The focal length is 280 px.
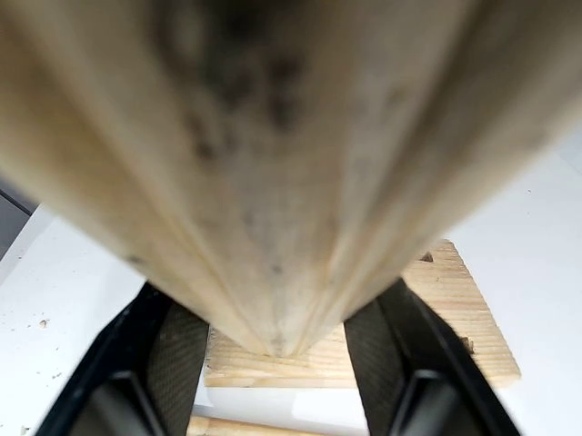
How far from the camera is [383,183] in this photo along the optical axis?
0.146 feet

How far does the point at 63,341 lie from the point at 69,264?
69 mm

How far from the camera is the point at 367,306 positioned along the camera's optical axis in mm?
62

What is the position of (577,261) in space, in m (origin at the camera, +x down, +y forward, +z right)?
(0.029, 0.290, 0.310)

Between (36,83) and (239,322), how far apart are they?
59 millimetres

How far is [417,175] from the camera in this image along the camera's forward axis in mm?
45

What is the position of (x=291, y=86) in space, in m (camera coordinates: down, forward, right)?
(-0.020, 0.038, 0.001)

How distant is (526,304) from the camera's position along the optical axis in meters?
0.251

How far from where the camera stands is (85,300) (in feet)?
0.713

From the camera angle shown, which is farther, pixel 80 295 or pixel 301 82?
pixel 80 295

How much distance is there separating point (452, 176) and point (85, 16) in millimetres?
60

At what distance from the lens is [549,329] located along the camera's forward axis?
0.780 ft

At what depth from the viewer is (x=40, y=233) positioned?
0.251 metres

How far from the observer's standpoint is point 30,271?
0.228 metres

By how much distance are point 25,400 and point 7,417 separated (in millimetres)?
12

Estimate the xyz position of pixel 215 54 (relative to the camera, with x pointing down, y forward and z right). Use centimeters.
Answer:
(-2.4, 3.7, -1.0)

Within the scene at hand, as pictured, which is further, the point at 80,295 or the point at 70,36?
the point at 80,295

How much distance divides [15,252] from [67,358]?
0.395 feet

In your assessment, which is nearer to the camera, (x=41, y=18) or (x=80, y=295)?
(x=41, y=18)

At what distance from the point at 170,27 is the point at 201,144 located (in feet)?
0.049

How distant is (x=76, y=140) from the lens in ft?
0.144
